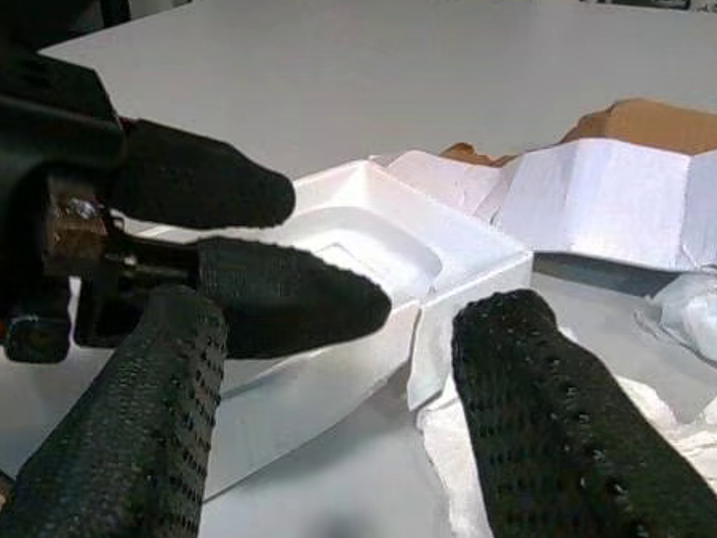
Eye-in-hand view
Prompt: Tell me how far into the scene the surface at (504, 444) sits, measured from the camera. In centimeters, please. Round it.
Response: 8 centimeters

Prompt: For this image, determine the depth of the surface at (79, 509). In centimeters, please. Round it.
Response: 6 centimeters

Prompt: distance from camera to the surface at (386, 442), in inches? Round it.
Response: 8 inches

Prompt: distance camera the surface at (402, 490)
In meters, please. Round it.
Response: 0.20 meters

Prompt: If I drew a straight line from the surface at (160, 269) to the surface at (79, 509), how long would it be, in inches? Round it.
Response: 3 inches

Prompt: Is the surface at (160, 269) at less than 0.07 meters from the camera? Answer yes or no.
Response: no

